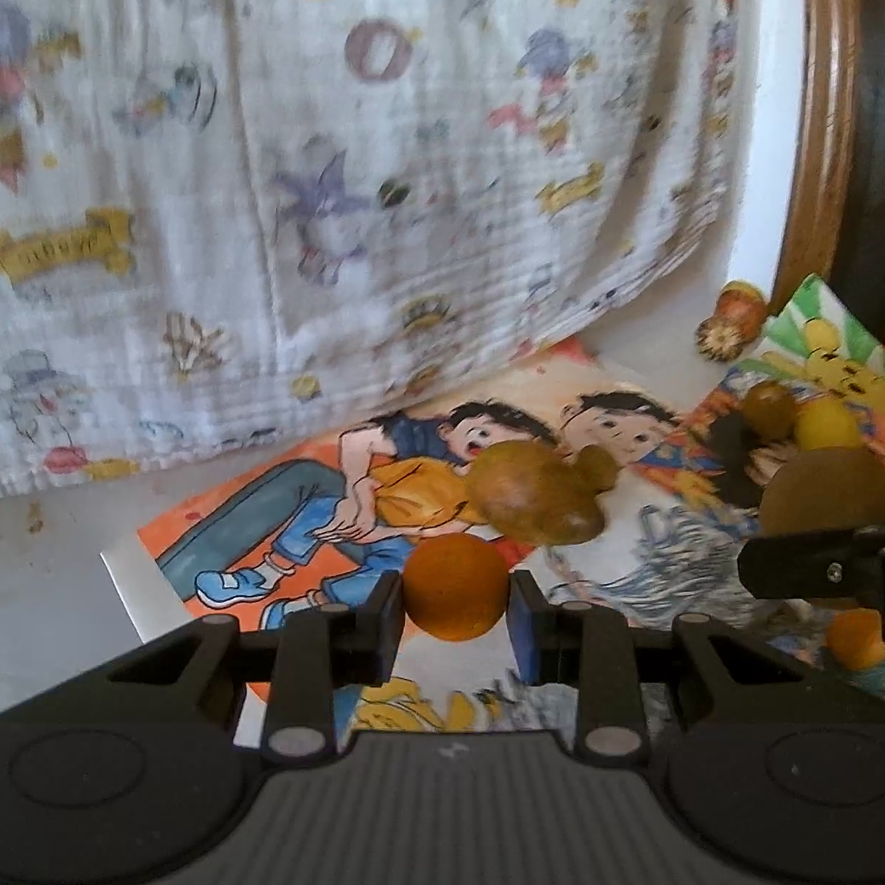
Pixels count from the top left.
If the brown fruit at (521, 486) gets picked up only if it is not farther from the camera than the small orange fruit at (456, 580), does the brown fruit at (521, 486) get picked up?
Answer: no
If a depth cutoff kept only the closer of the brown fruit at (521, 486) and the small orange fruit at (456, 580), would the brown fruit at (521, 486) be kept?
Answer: no
